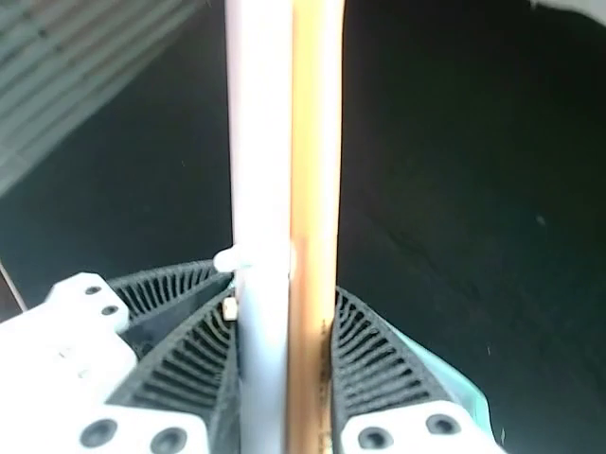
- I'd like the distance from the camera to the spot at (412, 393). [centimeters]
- 8.6 cm.
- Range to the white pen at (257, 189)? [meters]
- About 0.100 m.
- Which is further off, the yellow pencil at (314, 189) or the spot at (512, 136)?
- The spot at (512, 136).
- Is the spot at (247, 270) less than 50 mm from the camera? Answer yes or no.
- no
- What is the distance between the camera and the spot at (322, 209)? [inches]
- 4.1 in.
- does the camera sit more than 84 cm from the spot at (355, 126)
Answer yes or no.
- no
